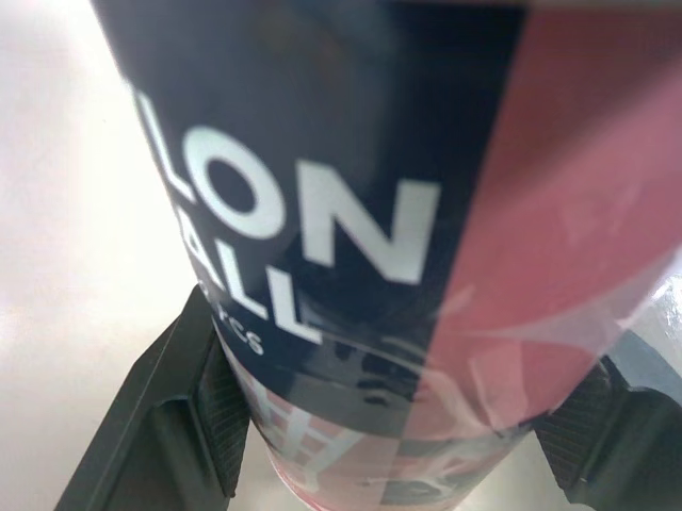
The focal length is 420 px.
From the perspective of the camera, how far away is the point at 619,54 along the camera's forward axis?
0.103 feet

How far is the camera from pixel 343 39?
0.104 ft

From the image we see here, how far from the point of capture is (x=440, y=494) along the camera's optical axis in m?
0.068

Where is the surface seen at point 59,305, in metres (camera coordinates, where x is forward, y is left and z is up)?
(0.117, 0.080, -0.014)

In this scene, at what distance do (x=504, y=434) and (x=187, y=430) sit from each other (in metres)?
0.046

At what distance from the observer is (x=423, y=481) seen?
6.4 centimetres

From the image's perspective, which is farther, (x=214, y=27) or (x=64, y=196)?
(x=64, y=196)

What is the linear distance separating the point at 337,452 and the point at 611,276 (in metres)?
0.043

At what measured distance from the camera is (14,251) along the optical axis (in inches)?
4.79

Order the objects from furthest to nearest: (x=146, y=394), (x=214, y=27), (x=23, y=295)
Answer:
(x=23, y=295) → (x=146, y=394) → (x=214, y=27)

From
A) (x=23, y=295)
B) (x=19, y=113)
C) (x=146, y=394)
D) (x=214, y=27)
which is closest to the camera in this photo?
(x=214, y=27)

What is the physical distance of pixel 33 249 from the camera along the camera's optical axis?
0.123 metres

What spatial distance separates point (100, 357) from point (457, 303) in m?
0.105

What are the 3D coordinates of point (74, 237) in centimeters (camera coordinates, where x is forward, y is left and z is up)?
(12.8, 8.2, 0.5)

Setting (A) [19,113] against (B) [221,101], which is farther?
(A) [19,113]

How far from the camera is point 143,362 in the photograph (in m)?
0.062

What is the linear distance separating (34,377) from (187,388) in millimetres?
77

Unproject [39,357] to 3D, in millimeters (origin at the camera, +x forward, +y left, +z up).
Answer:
(110, 80, -27)

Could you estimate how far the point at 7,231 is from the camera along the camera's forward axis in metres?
0.124

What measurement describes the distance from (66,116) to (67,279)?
0.065 meters

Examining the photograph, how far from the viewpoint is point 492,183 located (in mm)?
38

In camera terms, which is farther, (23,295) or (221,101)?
(23,295)

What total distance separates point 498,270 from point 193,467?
0.053 m
